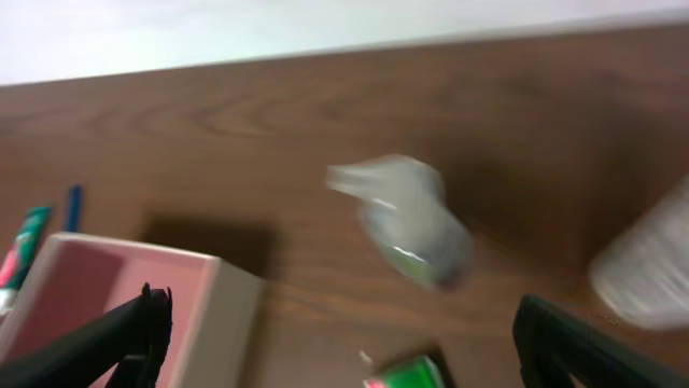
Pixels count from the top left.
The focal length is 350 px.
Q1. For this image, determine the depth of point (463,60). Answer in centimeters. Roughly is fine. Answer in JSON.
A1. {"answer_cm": 41}

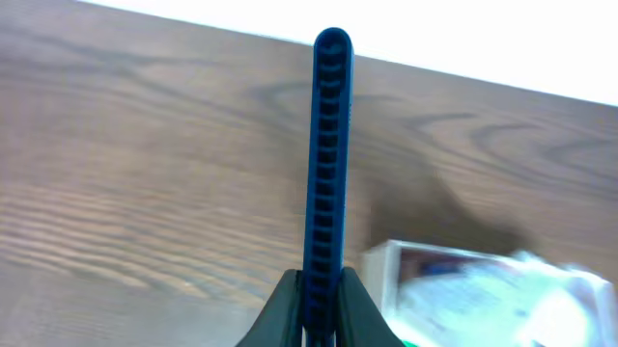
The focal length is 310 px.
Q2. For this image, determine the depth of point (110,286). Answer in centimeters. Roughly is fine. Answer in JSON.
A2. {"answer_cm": 31}

